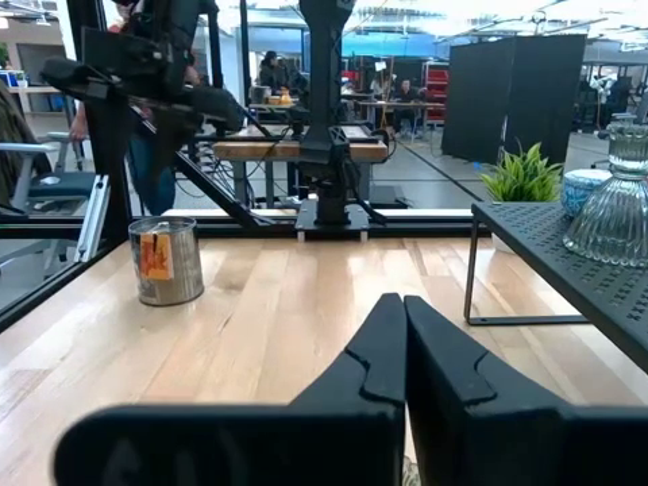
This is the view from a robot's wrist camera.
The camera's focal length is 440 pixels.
### Give me the range from the camera to point 444,107. Report lengths in millimeters.
around 4499 millimetres

### Give me the range from the camera to the table at 272,311. Report lengths in millimeters.
around 521 millimetres

### Give me the range from the camera to point 251,253. Report lengths in millimeters.
around 703 millimetres

### Give me the range from the camera to point 76,278. Report lengths in millimeters.
around 619 millimetres

